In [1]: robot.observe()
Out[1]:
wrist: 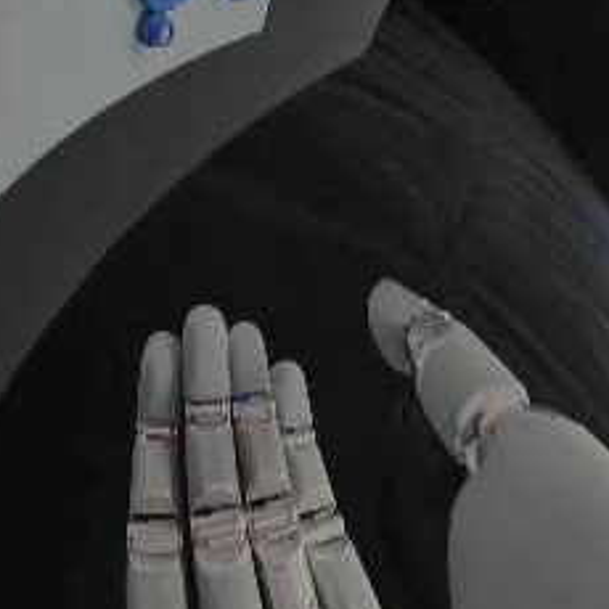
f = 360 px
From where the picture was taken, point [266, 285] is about 740 millimeters away.
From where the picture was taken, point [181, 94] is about 319 millimeters away.
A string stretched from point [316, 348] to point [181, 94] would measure 462 millimeters.
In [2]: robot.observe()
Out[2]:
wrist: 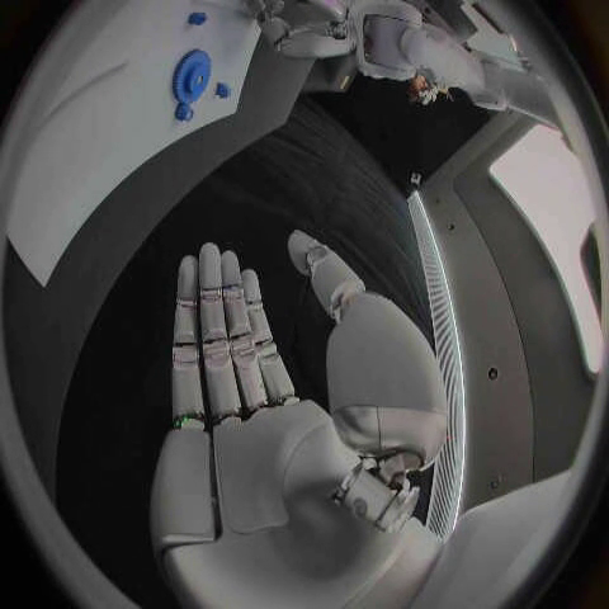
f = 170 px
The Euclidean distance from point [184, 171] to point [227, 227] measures 415 millimeters.
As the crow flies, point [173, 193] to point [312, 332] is 580 millimeters.
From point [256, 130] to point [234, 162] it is 456 millimeters.
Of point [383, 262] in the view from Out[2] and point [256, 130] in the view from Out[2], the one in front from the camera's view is point [256, 130] in the view from Out[2].
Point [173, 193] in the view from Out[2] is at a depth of 241 millimeters.
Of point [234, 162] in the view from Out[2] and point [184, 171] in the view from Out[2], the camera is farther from point [234, 162] in the view from Out[2].
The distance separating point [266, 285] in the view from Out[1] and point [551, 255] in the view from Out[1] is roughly 1216 millimeters.
